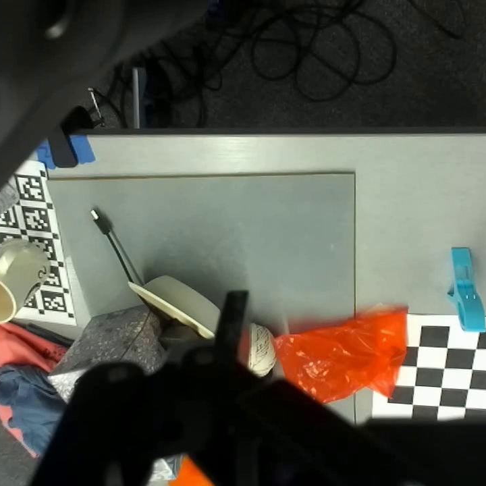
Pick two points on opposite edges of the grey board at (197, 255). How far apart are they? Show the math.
Real size: about 41.9 cm
Edge pixels: (72, 258), (354, 252)
Size in pixels = sqrt((354 - 72)^2 + (258 - 252)^2) = 282 px
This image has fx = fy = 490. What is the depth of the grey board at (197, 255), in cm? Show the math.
Depth = focal length * real size / size in pixels = 490 * 41.9 / 282 = 72.8 cm
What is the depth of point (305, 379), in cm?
75.8
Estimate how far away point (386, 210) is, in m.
0.636
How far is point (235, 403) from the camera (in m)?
0.093
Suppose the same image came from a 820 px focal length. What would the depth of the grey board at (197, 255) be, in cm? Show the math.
Depth = focal length * real size / size in pixels = 820 * 41.9 / 282 = 121.8 cm
